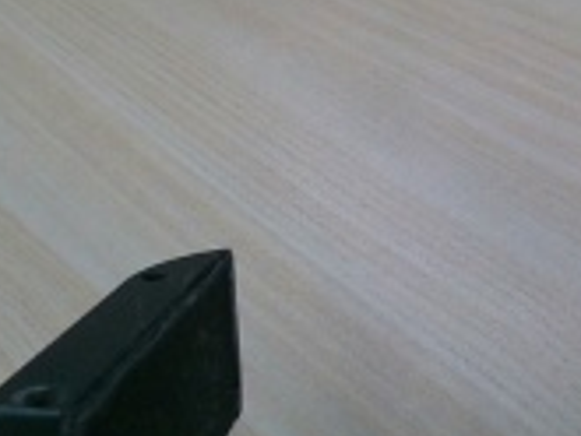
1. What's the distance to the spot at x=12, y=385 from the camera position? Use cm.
Approximately 7.4 cm.
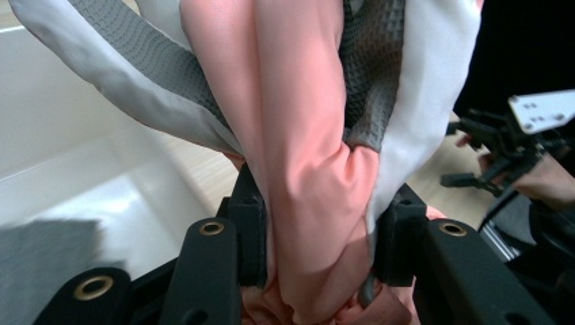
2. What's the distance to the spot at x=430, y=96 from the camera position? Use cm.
Approximately 6.9 cm.
